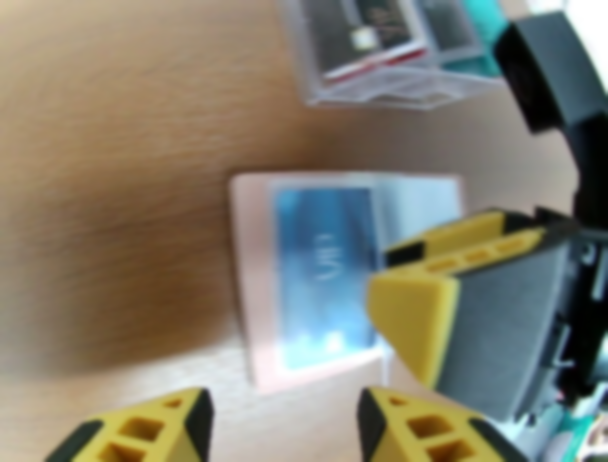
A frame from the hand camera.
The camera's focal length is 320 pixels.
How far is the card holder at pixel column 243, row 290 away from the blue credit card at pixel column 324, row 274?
The card holder at pixel column 243, row 290 and the blue credit card at pixel column 324, row 274 sit about 4.0 cm from each other.

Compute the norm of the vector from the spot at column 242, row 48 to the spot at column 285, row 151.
Between the spot at column 242, row 48 and the spot at column 285, row 151, the distance is 6.0 cm.

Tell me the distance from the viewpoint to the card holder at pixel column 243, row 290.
The z-distance from the camera to the card holder at pixel column 243, row 290 is 14.2 cm.

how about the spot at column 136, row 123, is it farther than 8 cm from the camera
yep

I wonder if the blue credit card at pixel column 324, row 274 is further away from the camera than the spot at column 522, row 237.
yep

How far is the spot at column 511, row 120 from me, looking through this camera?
From the lens, the spot at column 511, row 120 is about 23.6 cm away.

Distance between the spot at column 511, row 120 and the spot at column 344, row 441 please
Taking depth into account, the spot at column 511, row 120 and the spot at column 344, row 441 are 31.0 cm apart.

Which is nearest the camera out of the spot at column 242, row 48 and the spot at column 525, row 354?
Of the spot at column 525, row 354 and the spot at column 242, row 48, the one nearer the lens is the spot at column 525, row 354.

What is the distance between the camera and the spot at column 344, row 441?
The spot at column 344, row 441 has a depth from the camera of 17.0 cm.

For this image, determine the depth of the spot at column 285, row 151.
The range from the camera to the spot at column 285, row 151 is 14.9 cm.

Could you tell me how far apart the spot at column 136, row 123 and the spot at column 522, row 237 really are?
In the real scene, the spot at column 136, row 123 and the spot at column 522, row 237 are separated by 15.4 cm, point to point.

